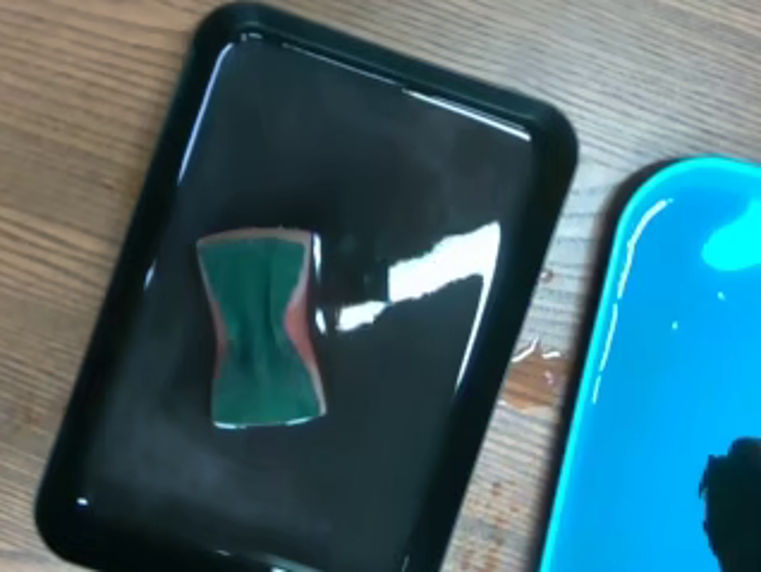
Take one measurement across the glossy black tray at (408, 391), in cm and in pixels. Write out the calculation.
Physical size ≈ 20.0 cm
Edge pixels: (115, 266), (496, 395)
Apparent size = sqrt((496 - 115)^2 + (395 - 266)^2) = 402 px
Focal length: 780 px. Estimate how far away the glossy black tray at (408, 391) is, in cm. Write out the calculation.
Distance = focal length * physical size / apparent size = 780 * 20.0 / 402 = 38.8 cm
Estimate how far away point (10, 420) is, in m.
0.392
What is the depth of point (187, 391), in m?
0.390
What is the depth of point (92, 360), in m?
0.373
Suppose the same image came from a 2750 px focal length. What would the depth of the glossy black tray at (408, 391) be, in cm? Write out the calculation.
Distance = focal length * physical size / apparent size = 2750 * 20.0 / 402 = 136.8 cm
